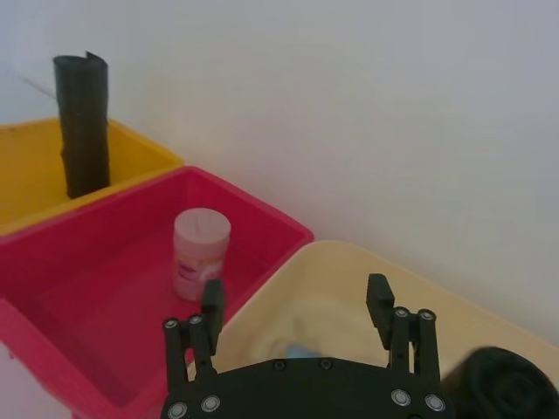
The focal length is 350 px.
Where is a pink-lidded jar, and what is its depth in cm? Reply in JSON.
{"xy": [203, 229], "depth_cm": 30.3}
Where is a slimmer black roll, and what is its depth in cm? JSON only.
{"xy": [82, 76], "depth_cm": 33.3}
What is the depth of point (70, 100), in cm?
34.4
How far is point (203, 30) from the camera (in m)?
0.419
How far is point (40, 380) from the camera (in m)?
0.189
